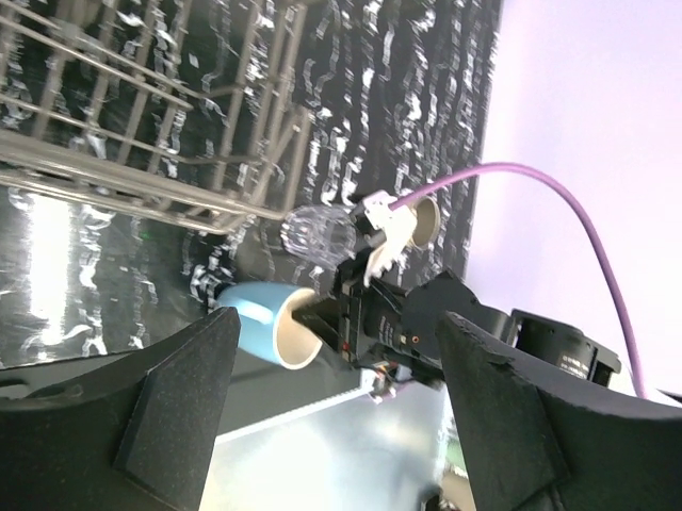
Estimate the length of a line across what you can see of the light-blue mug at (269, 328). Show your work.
Physical span ≈ 8.1 cm
Endpoints: (269, 282), (269, 361)
Span in pixels = 361 - 282 = 79 px
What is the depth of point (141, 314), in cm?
40.9
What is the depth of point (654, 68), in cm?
71.8
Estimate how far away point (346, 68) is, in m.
0.558
